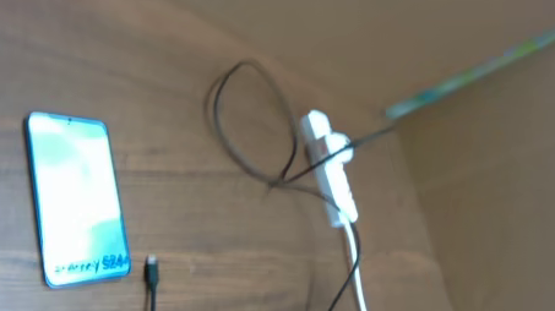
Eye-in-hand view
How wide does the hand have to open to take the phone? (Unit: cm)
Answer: 7.2
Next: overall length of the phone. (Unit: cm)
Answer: 15.7
